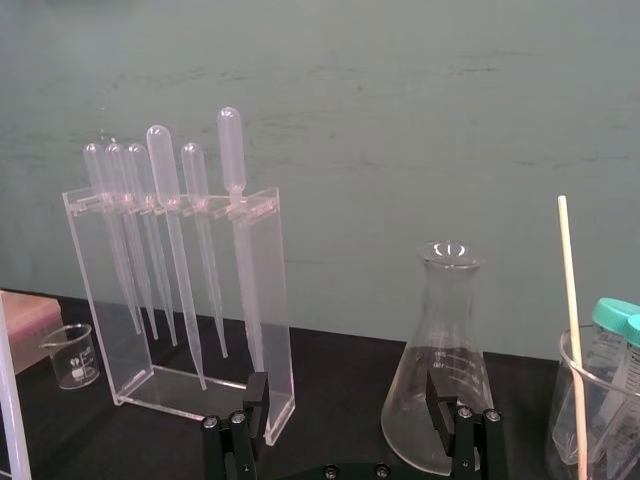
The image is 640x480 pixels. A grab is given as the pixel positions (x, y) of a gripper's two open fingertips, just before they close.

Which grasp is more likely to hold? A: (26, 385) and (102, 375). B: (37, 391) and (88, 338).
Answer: B

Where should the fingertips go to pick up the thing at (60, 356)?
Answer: [[36, 375], [109, 349]]

